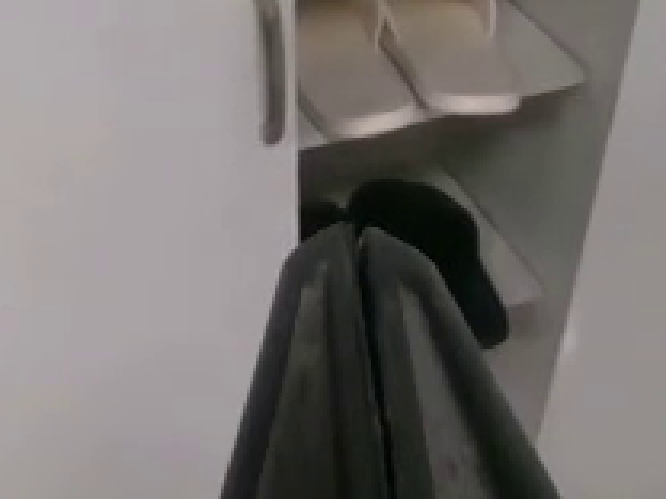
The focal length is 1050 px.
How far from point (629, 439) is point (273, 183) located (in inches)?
17.84

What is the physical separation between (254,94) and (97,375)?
0.720 feet

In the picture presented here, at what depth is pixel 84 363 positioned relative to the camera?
2.204 feet

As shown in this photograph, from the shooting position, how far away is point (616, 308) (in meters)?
0.839

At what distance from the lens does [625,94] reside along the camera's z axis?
2.373 feet

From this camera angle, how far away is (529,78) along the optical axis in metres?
0.788

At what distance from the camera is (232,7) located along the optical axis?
55.6cm

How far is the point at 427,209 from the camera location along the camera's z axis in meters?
0.943

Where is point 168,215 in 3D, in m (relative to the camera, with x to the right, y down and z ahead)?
(-0.100, -0.019, 0.624)

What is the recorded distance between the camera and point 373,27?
0.789 metres

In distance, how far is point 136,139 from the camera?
58.1cm

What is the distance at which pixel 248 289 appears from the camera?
688 millimetres

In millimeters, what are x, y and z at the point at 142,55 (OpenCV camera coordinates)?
(-101, -100, 552)

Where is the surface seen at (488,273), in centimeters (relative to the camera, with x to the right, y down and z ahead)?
(13.2, 2.2, 94.3)
